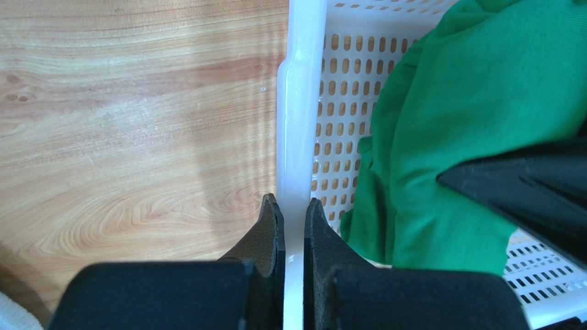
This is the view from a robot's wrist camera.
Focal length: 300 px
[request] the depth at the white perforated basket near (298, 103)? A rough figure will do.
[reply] 11cm
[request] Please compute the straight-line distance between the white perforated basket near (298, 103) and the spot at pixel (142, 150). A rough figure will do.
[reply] 14cm
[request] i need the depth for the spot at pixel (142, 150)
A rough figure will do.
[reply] 20cm
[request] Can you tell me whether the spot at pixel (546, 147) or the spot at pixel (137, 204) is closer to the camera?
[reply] the spot at pixel (546, 147)
